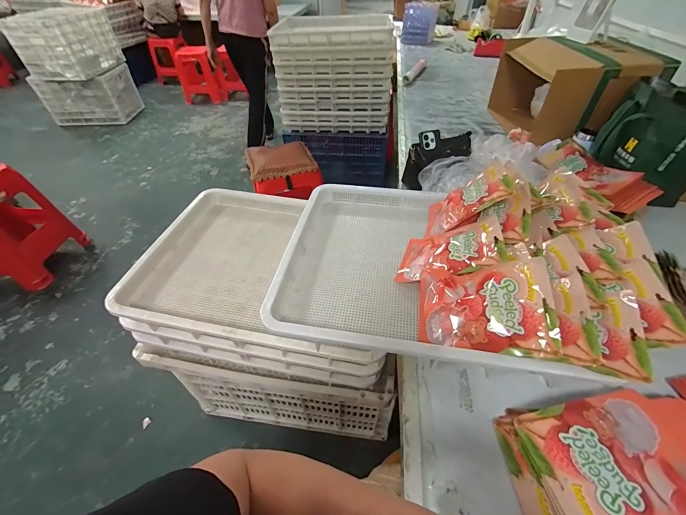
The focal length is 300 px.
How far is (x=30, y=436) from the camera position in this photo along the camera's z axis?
112.0 centimetres

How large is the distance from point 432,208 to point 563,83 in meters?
0.704

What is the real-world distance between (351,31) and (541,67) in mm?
922

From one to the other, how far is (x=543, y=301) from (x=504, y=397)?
0.575 feet

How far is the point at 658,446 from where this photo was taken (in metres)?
0.450

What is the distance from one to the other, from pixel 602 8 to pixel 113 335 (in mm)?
2409

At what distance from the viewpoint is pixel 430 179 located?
0.925 m

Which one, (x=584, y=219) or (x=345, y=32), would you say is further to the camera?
(x=345, y=32)

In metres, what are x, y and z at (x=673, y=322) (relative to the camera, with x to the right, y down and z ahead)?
(0.539, 0.106, 0.494)

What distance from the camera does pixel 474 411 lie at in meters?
0.500

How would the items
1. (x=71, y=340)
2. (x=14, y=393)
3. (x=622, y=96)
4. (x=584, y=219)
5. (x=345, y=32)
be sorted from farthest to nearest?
(x=345, y=32) → (x=71, y=340) → (x=14, y=393) → (x=622, y=96) → (x=584, y=219)

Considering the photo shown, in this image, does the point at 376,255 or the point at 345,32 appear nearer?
the point at 376,255

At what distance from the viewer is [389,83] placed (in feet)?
5.893

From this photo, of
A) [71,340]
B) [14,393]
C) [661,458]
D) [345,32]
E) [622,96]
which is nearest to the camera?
[661,458]

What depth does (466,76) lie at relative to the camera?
2074 millimetres

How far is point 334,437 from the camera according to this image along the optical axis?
114.6cm

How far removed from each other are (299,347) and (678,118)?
111.0 cm

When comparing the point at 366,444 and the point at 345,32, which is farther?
the point at 345,32

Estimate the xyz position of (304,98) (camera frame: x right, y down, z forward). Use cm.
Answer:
(-23.9, -97.9, 186.0)

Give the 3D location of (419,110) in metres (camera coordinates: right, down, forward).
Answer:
(0.402, -0.769, 1.588)

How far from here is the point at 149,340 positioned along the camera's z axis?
740 millimetres

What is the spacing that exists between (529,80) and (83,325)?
7.826 ft

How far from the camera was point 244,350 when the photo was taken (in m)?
0.687
